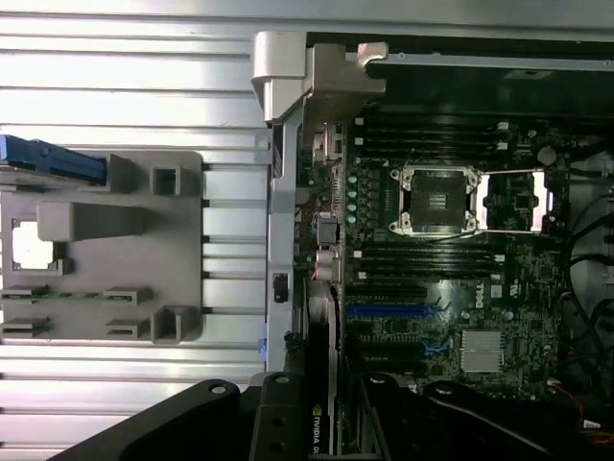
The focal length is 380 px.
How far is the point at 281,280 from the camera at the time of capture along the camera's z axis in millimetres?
252

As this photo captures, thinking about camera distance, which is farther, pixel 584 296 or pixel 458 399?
pixel 584 296

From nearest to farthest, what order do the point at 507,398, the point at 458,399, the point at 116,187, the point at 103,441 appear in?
the point at 103,441, the point at 458,399, the point at 116,187, the point at 507,398

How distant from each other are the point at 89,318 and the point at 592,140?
587 mm

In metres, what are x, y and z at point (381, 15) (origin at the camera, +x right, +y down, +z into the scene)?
(0.082, -0.238, 0.408)

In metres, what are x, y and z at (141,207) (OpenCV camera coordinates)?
(-0.179, -0.029, 0.410)

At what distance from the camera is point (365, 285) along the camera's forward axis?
1.315 feet

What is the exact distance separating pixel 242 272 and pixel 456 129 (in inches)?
10.84

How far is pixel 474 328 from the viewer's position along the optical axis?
0.401 metres

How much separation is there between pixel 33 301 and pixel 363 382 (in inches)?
16.58

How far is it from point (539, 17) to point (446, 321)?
13.60 inches

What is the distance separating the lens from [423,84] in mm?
296

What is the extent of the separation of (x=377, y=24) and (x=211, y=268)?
1.061 ft

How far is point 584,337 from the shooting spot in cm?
40.0

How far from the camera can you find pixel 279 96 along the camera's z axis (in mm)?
249

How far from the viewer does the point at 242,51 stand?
410mm

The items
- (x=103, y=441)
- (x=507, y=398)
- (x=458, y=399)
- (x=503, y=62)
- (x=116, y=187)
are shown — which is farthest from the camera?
(x=507, y=398)

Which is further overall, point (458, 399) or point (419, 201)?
point (419, 201)

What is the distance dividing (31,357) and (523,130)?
0.596 metres

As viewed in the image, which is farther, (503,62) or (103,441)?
(503,62)

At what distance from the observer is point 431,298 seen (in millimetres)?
402

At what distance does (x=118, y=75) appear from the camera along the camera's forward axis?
0.411 metres

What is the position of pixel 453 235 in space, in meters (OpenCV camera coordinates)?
(0.155, 0.001, 0.398)
